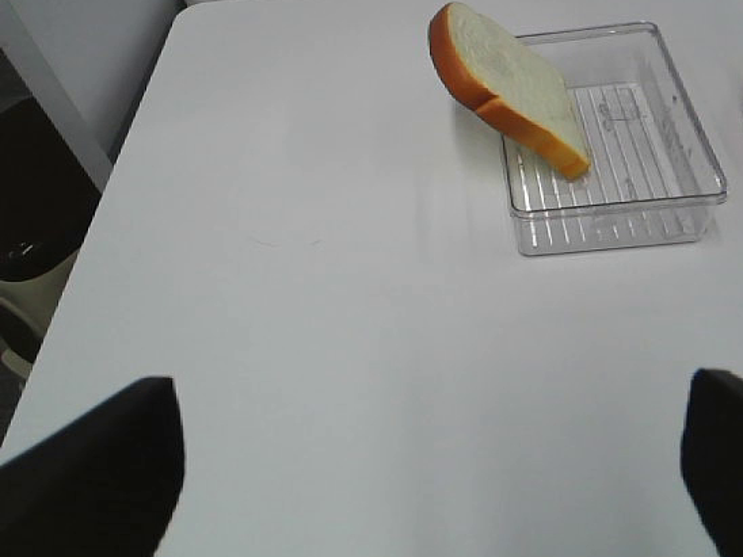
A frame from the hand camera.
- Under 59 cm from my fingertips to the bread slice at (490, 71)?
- yep
